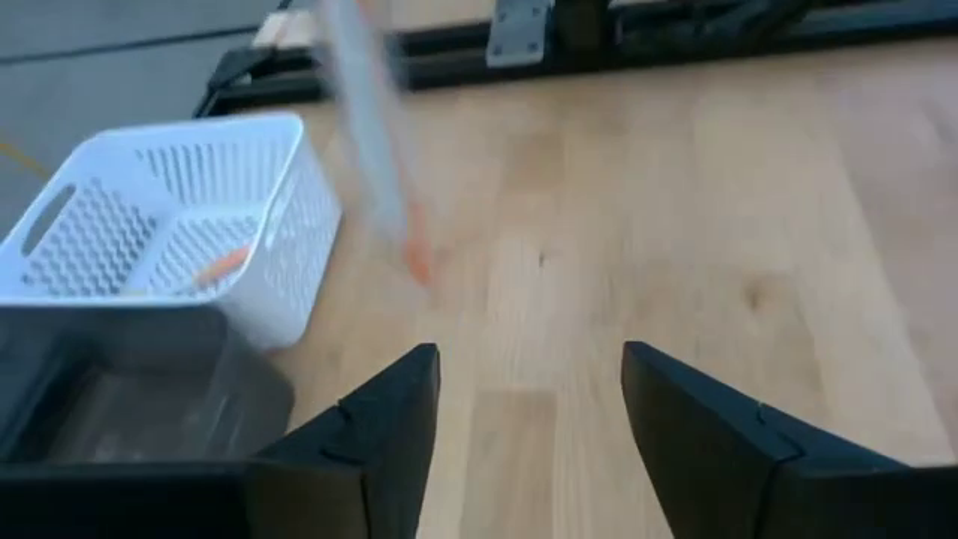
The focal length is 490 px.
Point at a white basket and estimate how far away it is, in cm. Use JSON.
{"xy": [184, 192], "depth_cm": 40.5}
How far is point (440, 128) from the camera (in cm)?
42.2
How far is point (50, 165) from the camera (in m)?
2.118
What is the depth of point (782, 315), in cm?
27.5
